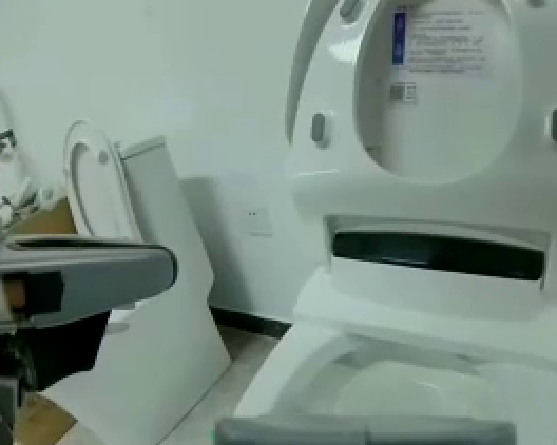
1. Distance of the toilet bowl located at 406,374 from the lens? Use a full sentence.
The toilet bowl located at 406,374 lies at roughly 44.7 cm from the camera.
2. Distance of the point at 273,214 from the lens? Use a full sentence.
The point at 273,214 lies at roughly 82.7 cm from the camera.
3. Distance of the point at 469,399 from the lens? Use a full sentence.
The point at 469,399 lies at roughly 35.4 cm from the camera.
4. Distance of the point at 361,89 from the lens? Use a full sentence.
The point at 361,89 lies at roughly 42.0 cm from the camera.
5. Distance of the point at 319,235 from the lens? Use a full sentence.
The point at 319,235 lies at roughly 47.3 cm from the camera.
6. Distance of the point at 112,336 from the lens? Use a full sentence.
The point at 112,336 lies at roughly 70.9 cm from the camera.
